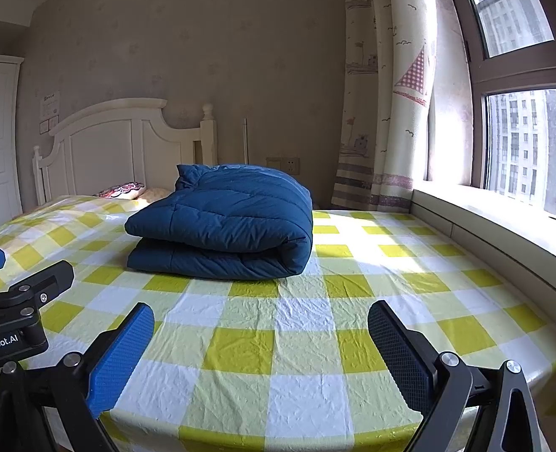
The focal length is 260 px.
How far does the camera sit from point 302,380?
17.4 centimetres

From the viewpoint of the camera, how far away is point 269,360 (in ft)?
0.639

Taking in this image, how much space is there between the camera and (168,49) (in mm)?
1163

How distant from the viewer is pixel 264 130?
1.295 m

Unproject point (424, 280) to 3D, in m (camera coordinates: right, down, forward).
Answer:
(0.203, 0.074, 0.314)

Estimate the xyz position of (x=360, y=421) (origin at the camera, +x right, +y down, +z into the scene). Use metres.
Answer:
(0.058, 0.131, 0.134)

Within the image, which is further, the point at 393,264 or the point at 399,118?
the point at 399,118

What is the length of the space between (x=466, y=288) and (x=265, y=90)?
127.6 centimetres

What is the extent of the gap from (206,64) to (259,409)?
4.940 ft

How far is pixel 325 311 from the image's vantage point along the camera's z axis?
26.1 centimetres

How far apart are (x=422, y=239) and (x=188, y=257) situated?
1.421ft

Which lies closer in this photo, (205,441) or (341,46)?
(205,441)

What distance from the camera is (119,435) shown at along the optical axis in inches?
4.77

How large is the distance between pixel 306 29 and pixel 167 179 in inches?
44.92

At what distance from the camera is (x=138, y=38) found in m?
1.131

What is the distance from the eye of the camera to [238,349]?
0.676 ft

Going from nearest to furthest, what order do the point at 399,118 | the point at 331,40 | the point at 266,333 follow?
the point at 266,333
the point at 399,118
the point at 331,40

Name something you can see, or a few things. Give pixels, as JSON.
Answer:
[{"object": "window", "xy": [533, 152]}]
